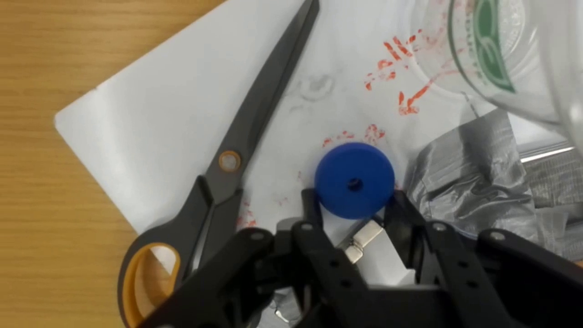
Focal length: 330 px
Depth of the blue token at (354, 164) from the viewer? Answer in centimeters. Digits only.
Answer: 15.3
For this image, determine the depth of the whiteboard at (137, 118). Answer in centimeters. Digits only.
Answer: 16.0
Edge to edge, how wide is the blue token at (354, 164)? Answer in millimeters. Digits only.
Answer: 37
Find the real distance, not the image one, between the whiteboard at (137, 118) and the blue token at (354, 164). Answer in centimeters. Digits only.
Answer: 10.5
